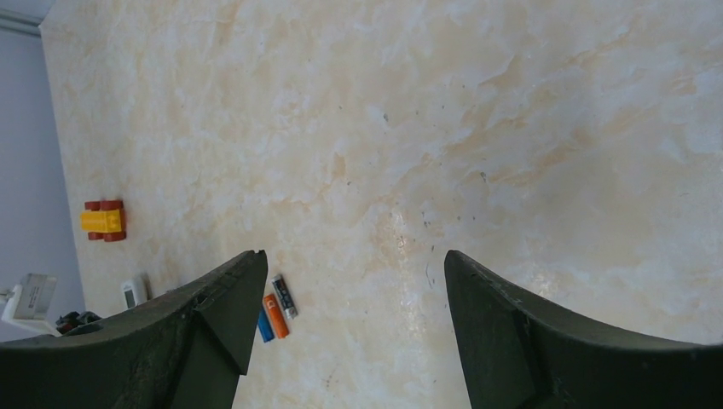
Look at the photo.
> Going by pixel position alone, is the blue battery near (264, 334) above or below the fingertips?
In the photo, the blue battery near (264, 334) is below the fingertips.
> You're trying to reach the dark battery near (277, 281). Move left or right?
Left, no doubt.
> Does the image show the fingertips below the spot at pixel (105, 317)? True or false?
False.
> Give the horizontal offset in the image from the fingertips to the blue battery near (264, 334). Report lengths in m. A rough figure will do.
Looks like 0.09 m left.
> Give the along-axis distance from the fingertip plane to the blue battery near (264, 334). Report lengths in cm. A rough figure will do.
About 6 cm along the axis.
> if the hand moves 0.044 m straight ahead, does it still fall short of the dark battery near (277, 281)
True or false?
true
